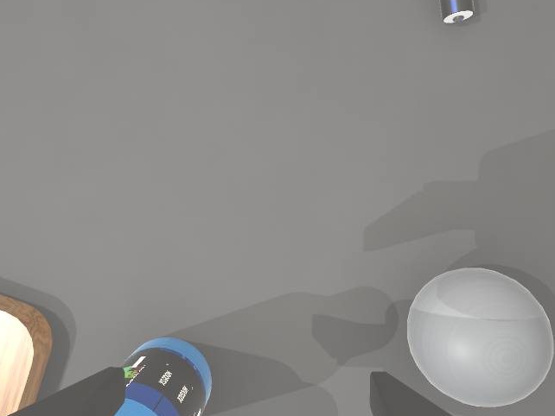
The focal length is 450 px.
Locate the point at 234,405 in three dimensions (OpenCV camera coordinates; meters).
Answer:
(-0.022, 0.100, 0.227)

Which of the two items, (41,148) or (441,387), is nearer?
(441,387)

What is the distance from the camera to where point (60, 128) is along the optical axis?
226 mm

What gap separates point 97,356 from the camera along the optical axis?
0.229 metres

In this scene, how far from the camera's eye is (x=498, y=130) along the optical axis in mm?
217

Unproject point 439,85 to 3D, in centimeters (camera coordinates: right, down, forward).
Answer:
(7.9, -6.0, 21.7)

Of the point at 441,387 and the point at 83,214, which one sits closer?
the point at 441,387

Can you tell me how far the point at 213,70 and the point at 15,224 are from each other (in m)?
0.129

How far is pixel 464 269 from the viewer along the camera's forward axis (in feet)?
0.630

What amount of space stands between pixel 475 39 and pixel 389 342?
0.506ft

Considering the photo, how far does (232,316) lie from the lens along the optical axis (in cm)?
22.5

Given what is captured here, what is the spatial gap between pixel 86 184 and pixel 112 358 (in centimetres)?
9.0

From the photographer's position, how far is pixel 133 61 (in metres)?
0.223

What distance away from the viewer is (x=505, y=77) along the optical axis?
0.216m

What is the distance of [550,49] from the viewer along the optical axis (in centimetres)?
21.5

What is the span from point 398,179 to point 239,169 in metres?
0.079
